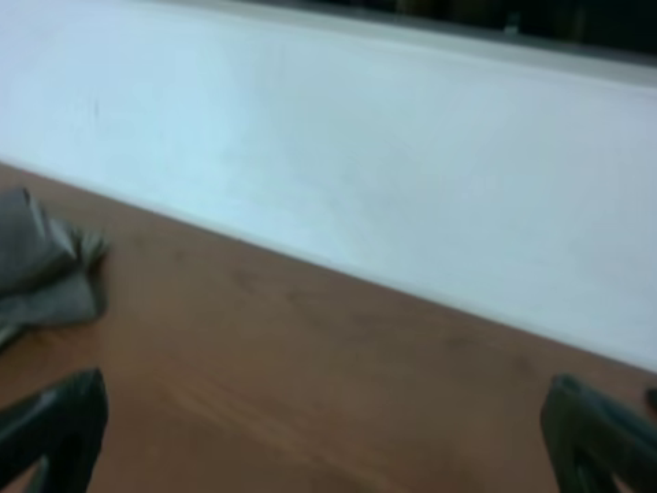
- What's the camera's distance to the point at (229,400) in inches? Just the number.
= 18.8
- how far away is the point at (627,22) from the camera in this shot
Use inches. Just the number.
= 22.4
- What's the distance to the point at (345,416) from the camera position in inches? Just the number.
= 19.0
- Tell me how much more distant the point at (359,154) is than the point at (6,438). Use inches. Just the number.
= 23.2
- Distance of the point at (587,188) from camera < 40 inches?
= yes
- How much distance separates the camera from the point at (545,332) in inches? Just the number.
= 26.2
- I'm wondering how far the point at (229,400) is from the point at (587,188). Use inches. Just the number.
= 20.1
